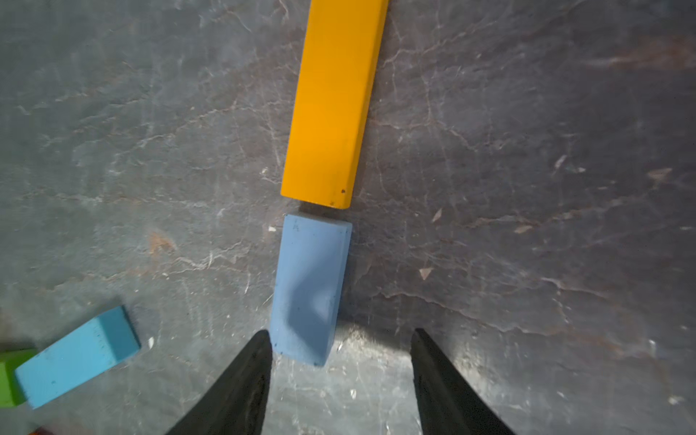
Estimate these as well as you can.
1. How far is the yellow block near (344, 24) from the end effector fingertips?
119 mm
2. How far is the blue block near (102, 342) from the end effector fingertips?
145 mm
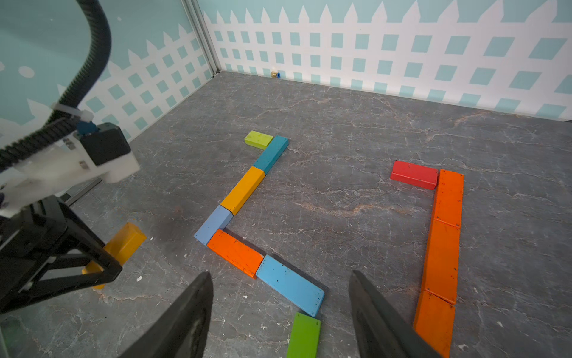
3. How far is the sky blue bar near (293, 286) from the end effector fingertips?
174 mm
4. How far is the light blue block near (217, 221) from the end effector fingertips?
251 mm
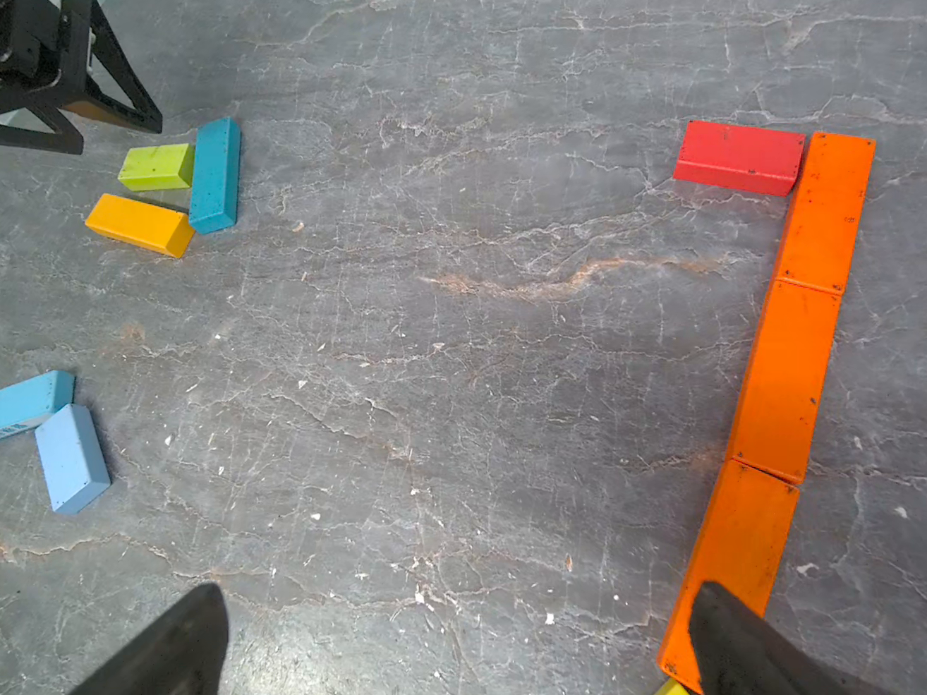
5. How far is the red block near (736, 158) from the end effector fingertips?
274 mm
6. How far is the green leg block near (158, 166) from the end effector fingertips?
414 mm
